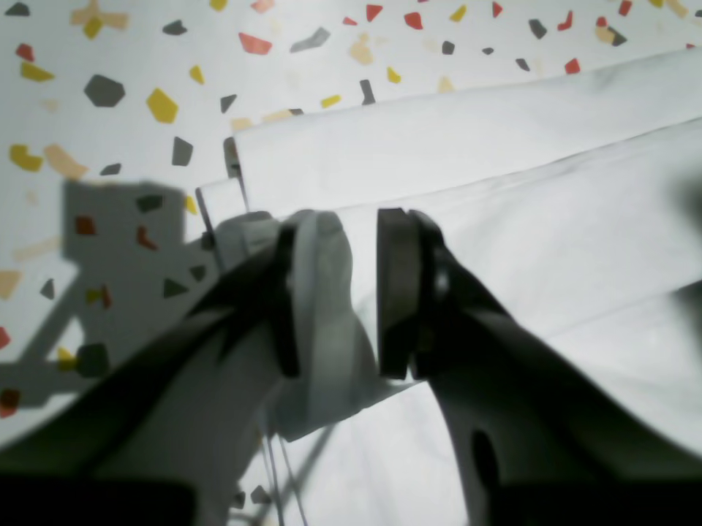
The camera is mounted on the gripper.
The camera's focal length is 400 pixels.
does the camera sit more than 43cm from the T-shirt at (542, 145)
No
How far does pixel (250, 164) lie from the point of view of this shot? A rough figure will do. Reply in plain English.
About 17cm.
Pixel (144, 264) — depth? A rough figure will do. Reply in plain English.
The depth is 17cm.
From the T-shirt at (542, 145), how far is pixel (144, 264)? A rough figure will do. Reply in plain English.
The distance is about 19cm.
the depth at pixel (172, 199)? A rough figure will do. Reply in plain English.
Looks like 17cm.
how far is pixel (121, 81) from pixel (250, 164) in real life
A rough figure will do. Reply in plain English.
About 6cm.
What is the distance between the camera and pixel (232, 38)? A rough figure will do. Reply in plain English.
18cm, roughly.
